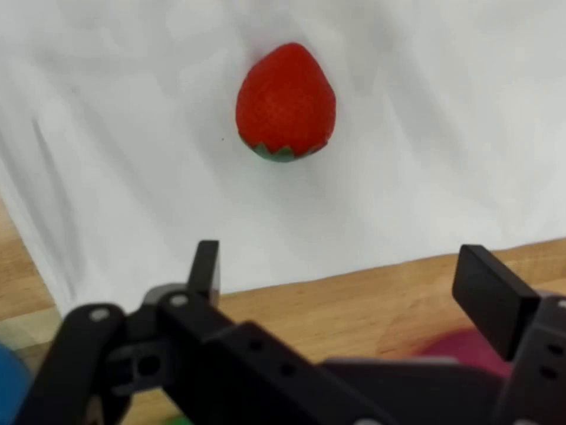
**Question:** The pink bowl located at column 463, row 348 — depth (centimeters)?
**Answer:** 30

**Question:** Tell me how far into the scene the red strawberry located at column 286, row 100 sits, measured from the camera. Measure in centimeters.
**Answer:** 18

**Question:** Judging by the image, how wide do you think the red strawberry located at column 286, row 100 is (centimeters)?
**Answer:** 5

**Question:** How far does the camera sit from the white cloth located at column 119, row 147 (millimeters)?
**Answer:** 223

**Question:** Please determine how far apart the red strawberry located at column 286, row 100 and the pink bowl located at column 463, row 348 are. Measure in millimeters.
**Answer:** 223

